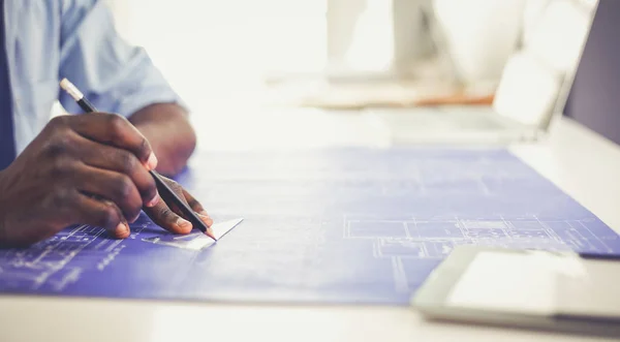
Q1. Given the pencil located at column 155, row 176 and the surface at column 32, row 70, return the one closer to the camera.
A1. The pencil located at column 155, row 176, I think.

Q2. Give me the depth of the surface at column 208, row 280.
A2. I'd say 23.0 in.

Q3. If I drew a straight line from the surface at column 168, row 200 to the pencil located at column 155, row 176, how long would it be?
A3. ~0.9 in

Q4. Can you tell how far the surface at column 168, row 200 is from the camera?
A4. It's 26.8 in away.

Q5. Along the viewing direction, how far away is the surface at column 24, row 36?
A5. Its depth is about 38.0 in.

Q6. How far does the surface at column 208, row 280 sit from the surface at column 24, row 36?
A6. Just about 20.0 in.

